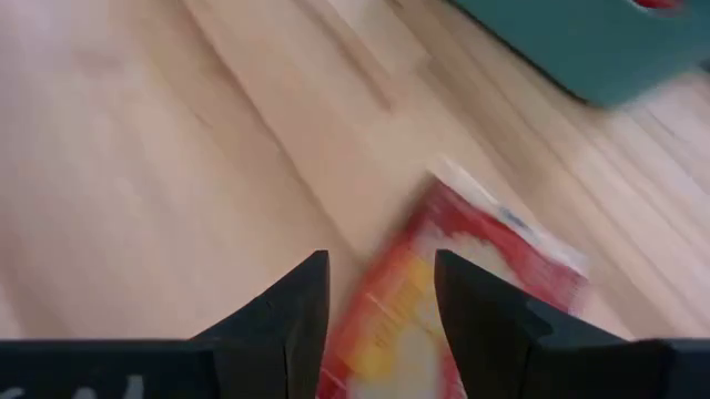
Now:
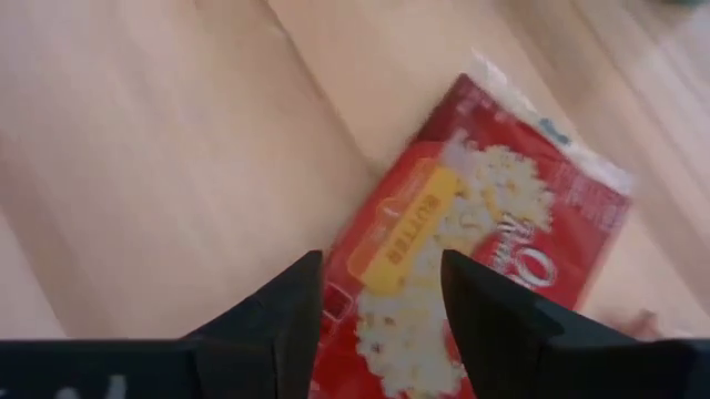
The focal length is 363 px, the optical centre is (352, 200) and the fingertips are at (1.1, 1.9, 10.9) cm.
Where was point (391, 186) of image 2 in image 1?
[373, 273]
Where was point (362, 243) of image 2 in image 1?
[349, 330]
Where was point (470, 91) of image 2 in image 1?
[440, 190]
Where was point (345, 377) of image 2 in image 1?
out of view
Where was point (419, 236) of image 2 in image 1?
[401, 321]
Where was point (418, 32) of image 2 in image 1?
[393, 141]
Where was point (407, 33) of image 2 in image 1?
[383, 142]
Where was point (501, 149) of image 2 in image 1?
[469, 237]
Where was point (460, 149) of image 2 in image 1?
[432, 238]
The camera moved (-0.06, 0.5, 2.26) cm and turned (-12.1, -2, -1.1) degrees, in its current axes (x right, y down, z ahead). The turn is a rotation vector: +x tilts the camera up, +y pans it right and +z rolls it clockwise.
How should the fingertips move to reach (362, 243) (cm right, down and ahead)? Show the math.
In image 1: (349, 330)
Lens distortion: small
Without the rotation = (349, 330) rotated by (12.1, 2, 1.1) degrees = (360, 249)
Shift in y = 249 - 243 = 6 px, too small to triangulate
Estimated depth ≈ 14.9 cm
Right of the camera = (x - centre x) × depth / focal length = (362 - 352) × 14.9 / 363 = 0.4 cm
Down from the camera = (y - centre y) × depth / focal length = (243 - 200) × 14.9 / 363 = 1.8 cm
Offset = (right, down, depth) - fingertips = (0.4, 1.8, 14.9) - (1.1, 1.9, 10.9) = (-0.7, -0.1, 4.0) cm
Between the fingers? no
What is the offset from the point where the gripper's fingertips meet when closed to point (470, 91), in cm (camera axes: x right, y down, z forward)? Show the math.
In image 1: (440, 190)
Lens distortion: small
Without the rotation = (440, 190) rotated by (12.1, 2, 1.1) degrees = (457, 113)
Shift in y = 113 - 91 = 22 px
Pixels from centre = 113 - 200 = -87 px
Depth = (focal length × move down - pixels from centre × move ahead) / shift = (363 × 0.5 - (-87) × 2.26) / 22 = (181.5 - (-196.62)) / 22 = 378.12 / 22 = 17.2 cm
Right of the camera = (x - centre x) × depth / focal length = (470 - 352) × 17.2 / 363 = 5.6 cm
Down from the camera = (y - centre y) × depth / focal length = (91 - 200) × 17.2 / 363 = -5.2 cm
Offset = (right, down, depth) - fingertips = (5.6, -5.2, 17.2) - (1.1, 1.9, 10.9) = (4.5, -7.1, 6.3) cm
Between the fingers? no
